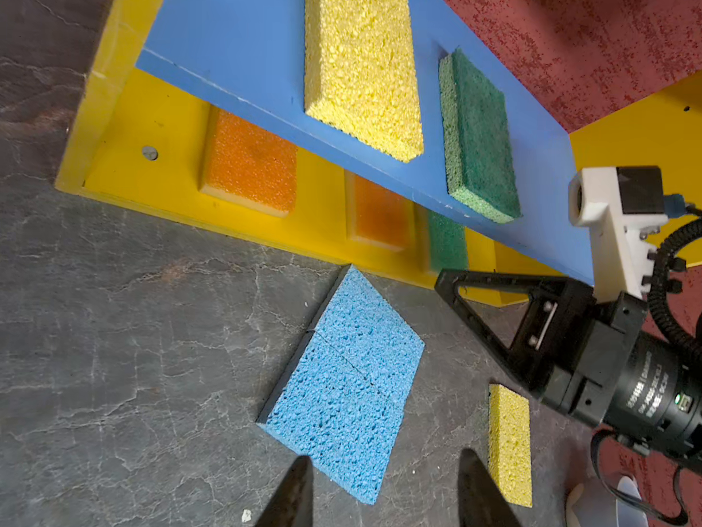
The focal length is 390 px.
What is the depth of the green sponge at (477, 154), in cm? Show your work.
Physical size ≈ 12.4 cm
Edge pixels: (462, 52), (487, 218)
Apparent size = √((487 - 462)² + (218 - 52)²) = 168 px
Distance from the camera = focal length · physical size / apparent size = 390 · 12.4 / 168 = 28.8 cm
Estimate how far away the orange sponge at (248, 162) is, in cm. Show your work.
Physical size ≈ 6.9 cm
Edge pixels: (206, 149), (295, 177)
Apparent size = √((295 - 206)² + (177 - 149)²) = 93 px
Distance from the camera = focal length · physical size / apparent size = 390 · 6.9 / 93 = 28.9 cm
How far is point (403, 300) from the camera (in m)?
0.43
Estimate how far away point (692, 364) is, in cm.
20.8
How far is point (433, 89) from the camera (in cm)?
29.7
